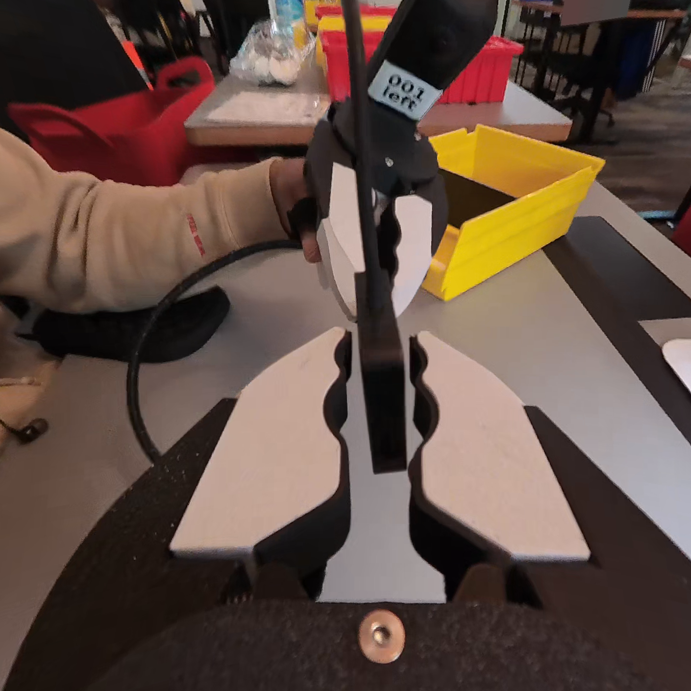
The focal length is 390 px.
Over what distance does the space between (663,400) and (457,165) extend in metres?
0.458

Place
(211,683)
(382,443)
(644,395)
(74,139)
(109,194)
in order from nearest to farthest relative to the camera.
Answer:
(211,683) < (382,443) < (644,395) < (109,194) < (74,139)

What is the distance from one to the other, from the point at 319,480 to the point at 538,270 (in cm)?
51.2

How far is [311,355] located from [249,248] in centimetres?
25.8

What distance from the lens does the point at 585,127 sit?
2.963 m

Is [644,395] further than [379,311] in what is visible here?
Yes

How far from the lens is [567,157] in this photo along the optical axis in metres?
0.519

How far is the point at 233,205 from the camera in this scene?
13.71 inches

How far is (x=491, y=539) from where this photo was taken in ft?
0.203

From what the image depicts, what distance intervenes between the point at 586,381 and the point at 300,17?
1.419 m

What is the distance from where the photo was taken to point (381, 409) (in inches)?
5.12

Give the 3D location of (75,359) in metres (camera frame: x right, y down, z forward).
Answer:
(-0.260, 0.016, 0.414)

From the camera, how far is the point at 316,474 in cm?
7.6

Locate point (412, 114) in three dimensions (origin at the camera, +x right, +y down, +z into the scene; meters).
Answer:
(0.046, -0.151, 0.262)

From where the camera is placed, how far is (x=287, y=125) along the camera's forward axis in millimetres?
769

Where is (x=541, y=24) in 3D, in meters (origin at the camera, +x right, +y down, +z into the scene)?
(1.559, -2.513, 3.060)

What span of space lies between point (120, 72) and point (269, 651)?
141.1 cm

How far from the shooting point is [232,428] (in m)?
0.088

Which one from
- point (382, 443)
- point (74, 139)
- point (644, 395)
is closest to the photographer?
point (382, 443)

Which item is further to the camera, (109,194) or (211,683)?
(109,194)

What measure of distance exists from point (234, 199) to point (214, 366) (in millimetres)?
156

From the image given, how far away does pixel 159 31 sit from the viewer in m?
3.626
